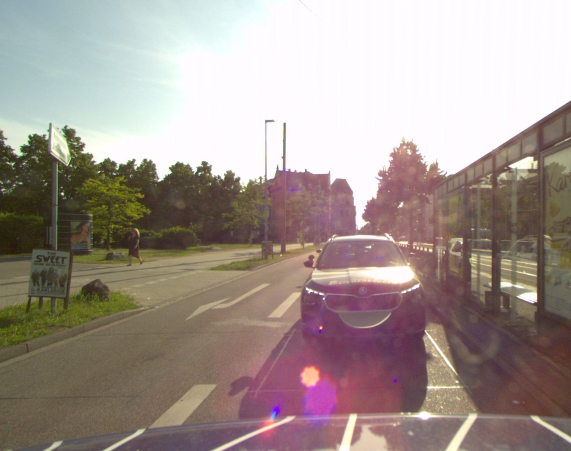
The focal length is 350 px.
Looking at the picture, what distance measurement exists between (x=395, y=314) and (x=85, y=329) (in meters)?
5.64

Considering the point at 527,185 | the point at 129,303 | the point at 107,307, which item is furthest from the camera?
the point at 129,303

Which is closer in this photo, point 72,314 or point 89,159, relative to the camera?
point 72,314

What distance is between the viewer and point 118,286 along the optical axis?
1232cm

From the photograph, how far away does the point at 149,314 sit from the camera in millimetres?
8522

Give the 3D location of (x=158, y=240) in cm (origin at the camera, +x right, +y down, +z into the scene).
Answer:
(-1197, 156, 3837)

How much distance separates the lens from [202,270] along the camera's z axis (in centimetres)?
1679

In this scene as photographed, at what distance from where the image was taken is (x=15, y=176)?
4710cm

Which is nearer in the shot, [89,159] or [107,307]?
[107,307]

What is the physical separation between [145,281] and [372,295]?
421 inches

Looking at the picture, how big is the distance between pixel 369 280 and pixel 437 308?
109 inches

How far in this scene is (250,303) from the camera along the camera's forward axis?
30.1 feet

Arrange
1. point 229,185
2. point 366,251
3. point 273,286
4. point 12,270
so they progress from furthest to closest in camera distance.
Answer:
1. point 229,185
2. point 12,270
3. point 273,286
4. point 366,251

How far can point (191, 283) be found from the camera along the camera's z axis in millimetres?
12905

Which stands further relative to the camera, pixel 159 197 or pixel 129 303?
pixel 159 197

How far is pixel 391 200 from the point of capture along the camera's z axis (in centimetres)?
1616

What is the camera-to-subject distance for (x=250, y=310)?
839cm

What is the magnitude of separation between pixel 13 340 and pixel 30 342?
0.22 metres

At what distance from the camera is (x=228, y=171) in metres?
64.6

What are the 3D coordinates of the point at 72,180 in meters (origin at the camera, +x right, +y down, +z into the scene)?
(-22.62, -4.90, 44.85)

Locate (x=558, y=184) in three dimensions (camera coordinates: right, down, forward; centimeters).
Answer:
(281, -43, 317)

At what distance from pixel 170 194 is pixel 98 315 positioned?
158 feet

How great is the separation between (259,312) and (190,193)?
53.4m
